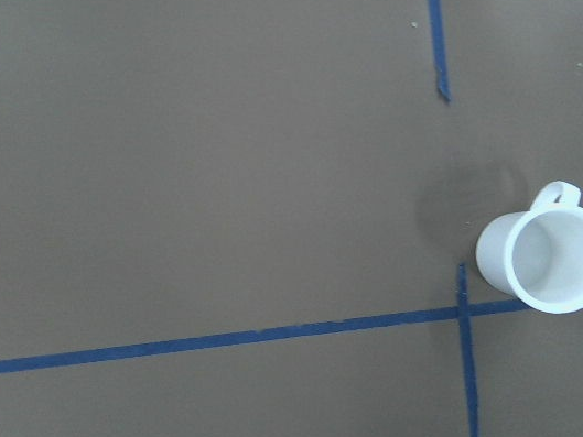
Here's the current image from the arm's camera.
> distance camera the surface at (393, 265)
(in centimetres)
39.6 centimetres
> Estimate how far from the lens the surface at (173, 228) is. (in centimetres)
39.4 centimetres
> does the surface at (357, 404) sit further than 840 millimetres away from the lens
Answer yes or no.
no
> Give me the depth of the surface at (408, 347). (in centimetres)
39.8 centimetres
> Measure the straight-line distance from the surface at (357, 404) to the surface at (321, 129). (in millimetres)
216 millimetres
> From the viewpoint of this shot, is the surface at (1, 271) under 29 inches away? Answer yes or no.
yes
